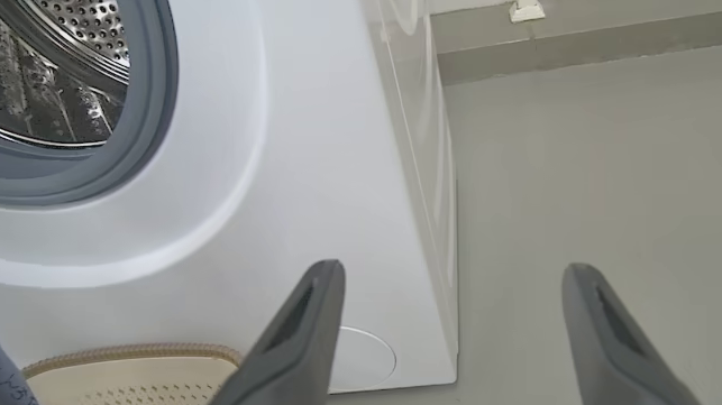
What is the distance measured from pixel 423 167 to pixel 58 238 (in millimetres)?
313

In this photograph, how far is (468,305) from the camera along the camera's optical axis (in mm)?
637

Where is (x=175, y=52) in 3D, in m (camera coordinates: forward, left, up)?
(0.376, 0.120, 0.098)

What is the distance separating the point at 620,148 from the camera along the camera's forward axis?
784mm

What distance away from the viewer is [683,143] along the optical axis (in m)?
0.758

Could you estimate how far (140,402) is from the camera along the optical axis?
0.572 metres

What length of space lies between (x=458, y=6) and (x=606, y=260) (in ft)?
2.258

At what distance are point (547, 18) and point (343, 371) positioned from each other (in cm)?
83.0

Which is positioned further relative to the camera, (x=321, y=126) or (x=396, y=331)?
(x=396, y=331)

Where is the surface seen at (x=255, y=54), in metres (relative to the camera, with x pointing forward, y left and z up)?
(0.362, 0.067, 0.095)

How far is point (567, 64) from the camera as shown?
3.304 feet

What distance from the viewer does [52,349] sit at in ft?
1.880

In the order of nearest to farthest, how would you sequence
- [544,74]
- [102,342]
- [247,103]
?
[247,103]
[102,342]
[544,74]

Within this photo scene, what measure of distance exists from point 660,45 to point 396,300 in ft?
2.769

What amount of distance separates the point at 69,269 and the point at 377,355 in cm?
28.1

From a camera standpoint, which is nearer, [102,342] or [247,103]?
[247,103]

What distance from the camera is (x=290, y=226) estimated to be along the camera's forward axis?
43.3 centimetres

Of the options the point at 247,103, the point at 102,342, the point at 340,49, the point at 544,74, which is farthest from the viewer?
the point at 544,74

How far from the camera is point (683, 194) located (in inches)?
26.73

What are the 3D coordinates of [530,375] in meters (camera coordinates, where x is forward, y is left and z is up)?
(0.547, -0.170, -0.175)

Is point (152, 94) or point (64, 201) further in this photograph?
point (64, 201)

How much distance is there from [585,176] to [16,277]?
667 millimetres

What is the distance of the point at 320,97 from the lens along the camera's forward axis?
0.360 m
